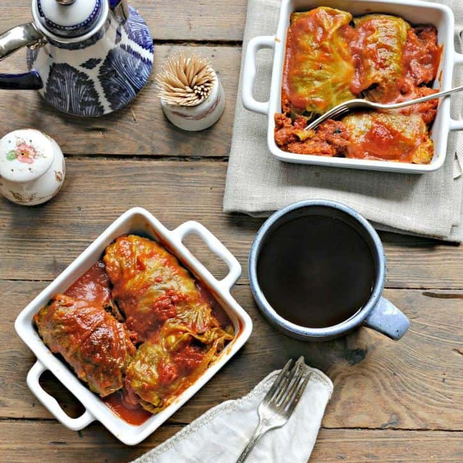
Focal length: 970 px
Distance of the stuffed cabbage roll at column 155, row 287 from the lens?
70.9 cm
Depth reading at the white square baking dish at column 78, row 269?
71.9 cm
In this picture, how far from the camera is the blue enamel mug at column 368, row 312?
67.2 cm
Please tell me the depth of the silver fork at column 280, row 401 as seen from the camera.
73.2 cm
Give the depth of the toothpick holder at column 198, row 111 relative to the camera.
73.9 cm
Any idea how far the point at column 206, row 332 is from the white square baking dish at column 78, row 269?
10.5 cm
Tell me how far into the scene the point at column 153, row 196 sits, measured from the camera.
77.0 cm
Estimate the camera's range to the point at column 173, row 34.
78.2 cm
